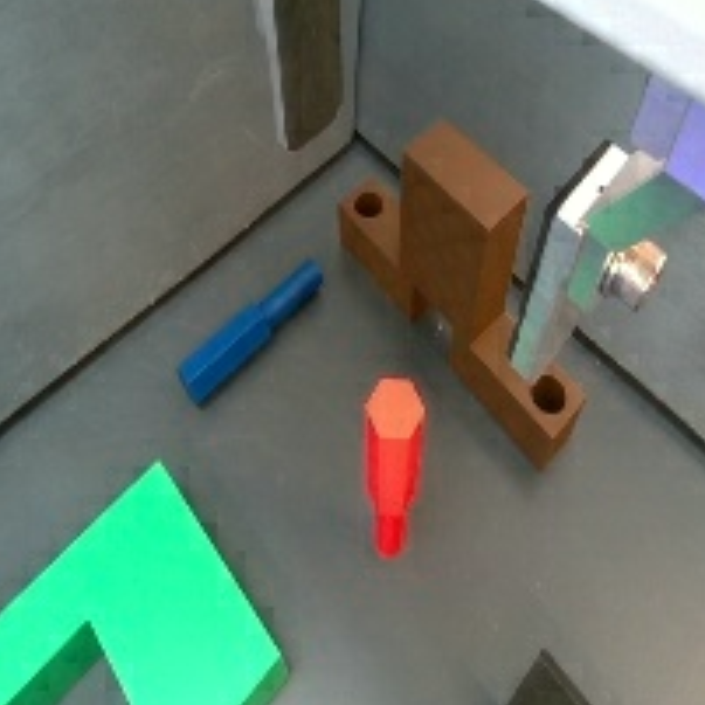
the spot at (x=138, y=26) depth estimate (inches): 13.5
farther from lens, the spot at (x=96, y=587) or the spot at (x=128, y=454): spot at (x=128, y=454)
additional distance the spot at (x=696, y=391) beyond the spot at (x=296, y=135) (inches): 5.2
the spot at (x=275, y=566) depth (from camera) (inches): 11.4
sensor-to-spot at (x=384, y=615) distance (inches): 10.9
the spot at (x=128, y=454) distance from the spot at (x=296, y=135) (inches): 8.1
